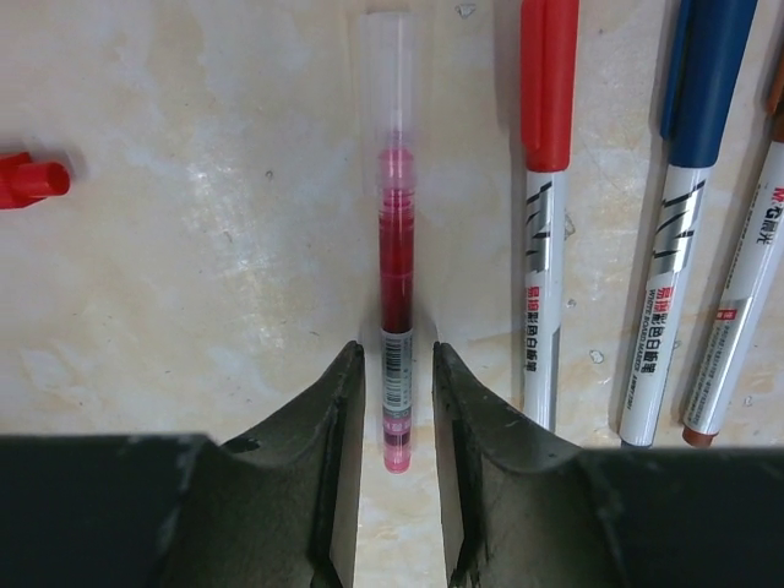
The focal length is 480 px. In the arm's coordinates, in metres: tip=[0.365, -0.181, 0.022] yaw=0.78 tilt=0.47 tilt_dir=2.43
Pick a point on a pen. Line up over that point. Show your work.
Pen: at (712, 30)
Going straight down, the gripper lands at: (401, 356)
Gap right in the picture ≈ 0.070 m
Gap up in the picture ≈ 0.087 m
Picture right, in the arm's axes = (cos(yaw), sin(yaw)) = (cos(0.78), sin(0.78)) = (0.711, 0.703)
Picture up, in the arm's axes = (-sin(yaw), cos(yaw)) = (-0.703, 0.711)
Move = gap right × picture right + gap up × picture up = 0.070 × (0.711, 0.703) + 0.087 × (-0.703, 0.711) = (-0.011, 0.111) m
Target = tip + move = (0.365, -0.181) + (-0.011, 0.111) = (0.354, -0.070) m
Distance to move = √((-0.011)² + 0.111²) = 0.112 m
Already lined up (within 0.02 m)? 0.112 ≥ 0.02, so no
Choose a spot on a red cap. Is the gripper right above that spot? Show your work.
Red cap: at (548, 30)
Going straight down, the gripper lands at: (401, 356)
Gap right in the picture ≈ 0.033 m
Gap up in the picture ≈ 0.088 m
Picture right, in the arm's axes = (cos(yaw), sin(yaw)) = (cos(0.78), sin(0.78)) = (0.711, 0.703)
Picture up, in the arm's axes = (-sin(yaw), cos(yaw)) = (-0.703, 0.711)
Move = gap right × picture right + gap up × picture up = 0.033 × (0.711, 0.703) + 0.088 × (-0.703, 0.711) = (-0.038, 0.086) m
Target = tip + move = (0.365, -0.181) + (-0.038, 0.086) = (0.327, -0.095) m
Distance to move = √((-0.038)² + 0.086²) = 0.094 m
Lined up (within 0.02 m)? 0.094 ≥ 0.02, so no
